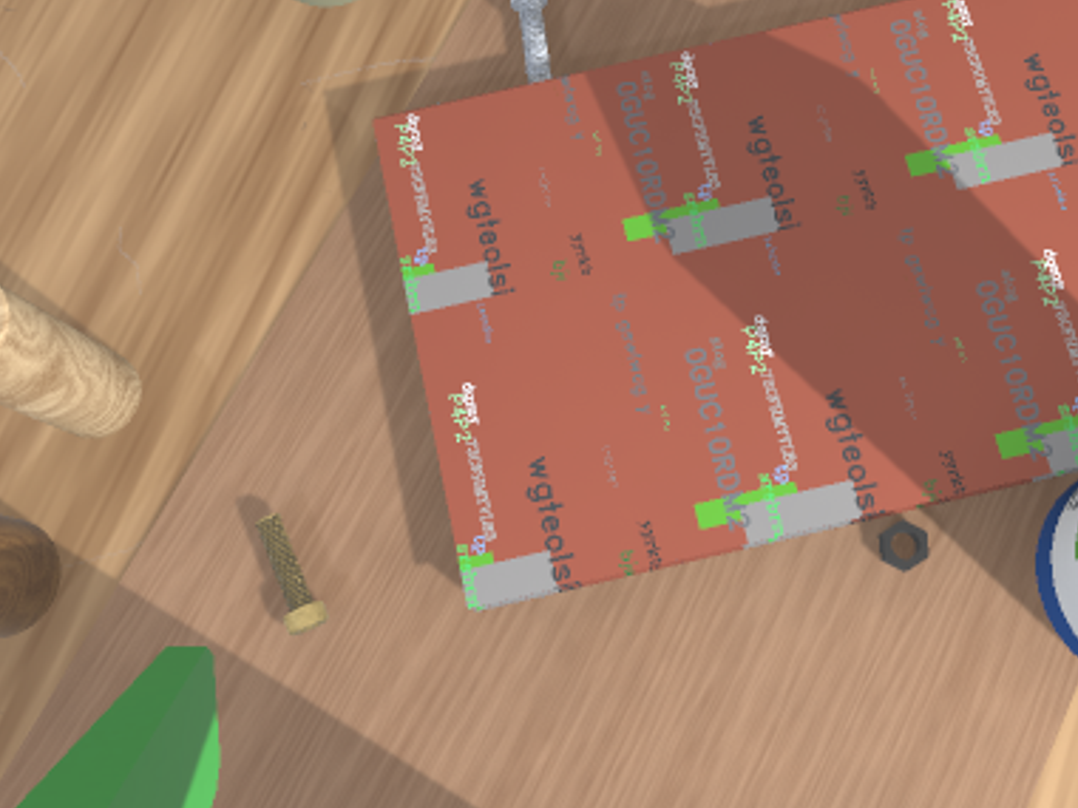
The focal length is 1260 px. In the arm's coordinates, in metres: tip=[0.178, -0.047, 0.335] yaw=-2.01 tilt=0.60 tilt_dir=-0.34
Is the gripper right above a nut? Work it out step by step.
Nut: pixel (917, 540)
Where the gripper would land, going straight down: (643, 675)
Error right in the picture ≈ 0.080 m
Error up in the picture ≈ 0.040 m
Picture right, in the arm's axes = (cos(yaw), sin(yaw)) = (cos(-2.01), sin(-2.01)) = (-0.425, -0.905)
Picture up, in the arm's axes = (-sin(yaw), cos(yaw)) = (0.905, -0.425)
Move = error right × picture right + error up × picture up = 0.080 × (-0.425, -0.905) + 0.040 × (0.905, -0.425) = (0.002, -0.089) m
New position = tip + move = (0.178, -0.047) + (0.002, -0.089) = (0.180, -0.136) m
Distance to move = √(0.002² + (-0.089)²) = 0.089 m
Lined up (within 0.02 m)? 0.089 ≥ 0.02, so no
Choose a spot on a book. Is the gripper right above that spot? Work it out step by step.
Book: pixel (787, 284)
Where the gripper would land, going straight down: (643, 675)
Error right in the picture ≈ 0.042 m
Error up in the picture ≈ 0.114 m
Picture right, in the arm's axes = (cos(yaw), sin(yaw)) = (cos(-2.01), sin(-2.01)) = (-0.425, -0.905)
Picture up, in the arm's axes = (-sin(yaw), cos(yaw)) = (0.905, -0.425)
Move = error right × picture right + error up × picture up = 0.042 × (-0.425, -0.905) + 0.114 × (0.905, -0.425) = (0.085, -0.086) m
New position = tip + move = (0.178, -0.047) + (0.085, -0.086) = (0.263, -0.133) m
Distance to move = √(0.085² + (-0.086)²) = 0.121 m
Lined up (within 0.02 m)? 0.121 ≥ 0.02, so no
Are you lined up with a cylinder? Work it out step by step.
Cylinder: pixel (15, 355)
Where the gripper would land, going straight down: (643, 675)
Error right in the picture ≈ -0.161 m
Error up in the picture ≈ 0.076 m
Picture right, in the arm's axes = (cos(yaw), sin(yaw)) = (cos(-2.01), sin(-2.01)) = (-0.425, -0.905)
Picture up, in the arm's axes = (-sin(yaw), cos(yaw)) = (0.905, -0.425)
Move = error right × picture right + error up × picture up = -0.161 × (-0.425, -0.905) + 0.076 × (0.905, -0.425) = (0.137, 0.113) m
New position = tip + move = (0.178, -0.047) + (0.137, 0.113) = (0.315, 0.066) m
Distance to move = √(0.137² + 0.113²) = 0.178 m
Lined up (within 0.02 m)? 0.178 ≥ 0.02, so no
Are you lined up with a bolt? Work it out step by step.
Bolt: pixel (290, 576)
Where the gripper would land, going straight down: (643, 675)
Error right in the picture ≈ -0.104 m
Error up in the picture ≈ 0.026 m
Picture right, in the arm's axes = (cos(yaw), sin(yaw)) = (cos(-2.01), sin(-2.01)) = (-0.425, -0.905)
Picture up, in the arm's axes = (-sin(yaw), cos(yaw)) = (0.905, -0.425)
Move = error right × picture right + error up × picture up = -0.104 × (-0.425, -0.905) + 0.026 × (0.905, -0.425) = (0.068, 0.083) m
New position = tip + move = (0.178, -0.047) + (0.068, 0.083) = (0.246, 0.036) m
Distance to move = √(0.068² + 0.083²) = 0.107 m
Lined up (within 0.02 m)? 0.107 ≥ 0.02, so no
